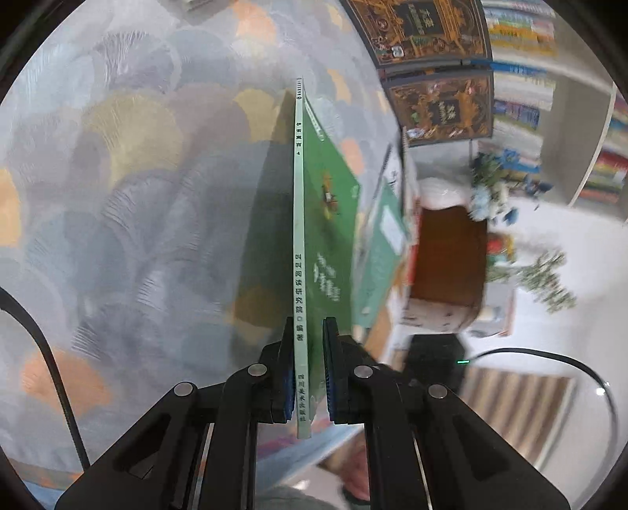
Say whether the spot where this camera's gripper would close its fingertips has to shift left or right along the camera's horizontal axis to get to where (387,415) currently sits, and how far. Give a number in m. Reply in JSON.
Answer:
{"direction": "right", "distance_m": 0.023}

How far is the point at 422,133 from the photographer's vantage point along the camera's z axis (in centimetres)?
44.4

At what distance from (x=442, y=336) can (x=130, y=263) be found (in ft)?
0.969

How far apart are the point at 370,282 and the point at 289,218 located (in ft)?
0.631

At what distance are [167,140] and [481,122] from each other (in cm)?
56.9

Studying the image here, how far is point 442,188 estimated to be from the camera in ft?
1.858

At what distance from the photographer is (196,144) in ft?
0.362

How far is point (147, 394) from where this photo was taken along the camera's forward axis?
9.7 centimetres

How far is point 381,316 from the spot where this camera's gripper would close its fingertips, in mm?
299

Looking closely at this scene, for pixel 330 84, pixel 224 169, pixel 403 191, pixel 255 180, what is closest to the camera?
pixel 224 169

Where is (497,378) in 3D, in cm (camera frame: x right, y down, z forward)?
(142.9, 90.4, 127.9)

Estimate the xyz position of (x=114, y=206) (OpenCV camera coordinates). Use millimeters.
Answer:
(-89, -25, 80)

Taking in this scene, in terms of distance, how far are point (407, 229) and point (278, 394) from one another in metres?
0.447

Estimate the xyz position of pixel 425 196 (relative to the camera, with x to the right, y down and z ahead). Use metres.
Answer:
(0.314, -0.179, 0.597)

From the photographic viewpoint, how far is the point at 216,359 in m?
0.141

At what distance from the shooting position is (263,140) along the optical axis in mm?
150

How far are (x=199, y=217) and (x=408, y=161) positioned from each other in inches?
19.69

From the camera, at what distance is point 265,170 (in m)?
0.157

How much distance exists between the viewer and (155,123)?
0.286ft

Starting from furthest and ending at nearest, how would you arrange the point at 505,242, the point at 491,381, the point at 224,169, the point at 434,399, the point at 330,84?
the point at 491,381 > the point at 505,242 > the point at 330,84 > the point at 224,169 > the point at 434,399

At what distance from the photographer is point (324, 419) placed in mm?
299

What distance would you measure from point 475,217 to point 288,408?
674 mm

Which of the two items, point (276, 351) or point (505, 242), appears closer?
point (276, 351)

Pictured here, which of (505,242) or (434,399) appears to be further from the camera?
(505,242)

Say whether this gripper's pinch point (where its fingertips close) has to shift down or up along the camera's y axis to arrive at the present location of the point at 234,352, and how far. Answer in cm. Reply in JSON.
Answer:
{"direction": "down", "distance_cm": 2.9}

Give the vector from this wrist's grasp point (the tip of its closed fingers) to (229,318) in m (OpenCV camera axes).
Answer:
(-0.053, 0.003, 0.018)

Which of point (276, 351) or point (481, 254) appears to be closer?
point (276, 351)
